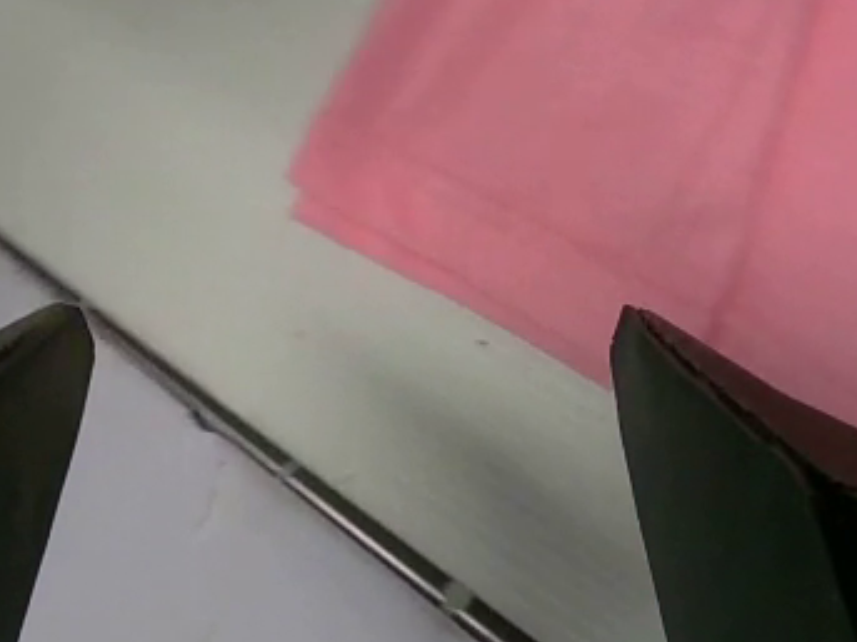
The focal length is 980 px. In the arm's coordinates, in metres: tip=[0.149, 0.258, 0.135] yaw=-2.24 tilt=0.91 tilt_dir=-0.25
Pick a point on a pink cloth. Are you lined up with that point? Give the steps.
Pink cloth: at (780, 33)
Going straight down, the gripper lands at: (582, 254)
Gap right in the image ~ 0.047 m
Gap up in the image ~ 0.055 m
Image right, in the arm's axes = (cos(yaw), sin(yaw)) = (cos(-2.24), sin(-2.24)) = (-0.620, -0.784)
Image up, in the arm's axes = (-sin(yaw), cos(yaw)) = (0.784, -0.620)
Move = gap right * image right + gap up * image up = 0.047 * (-0.620, -0.784) + 0.055 * (0.784, -0.620) = (0.014, -0.071) m
Target = tip + move = (0.149, 0.258) + (0.014, -0.071) = (0.163, 0.187) m
Distance to move = sqrt(0.014**2 + (-0.071)**2) = 0.072 m
Lined up (within 0.02 m)? 0.072 >= 0.02, so no
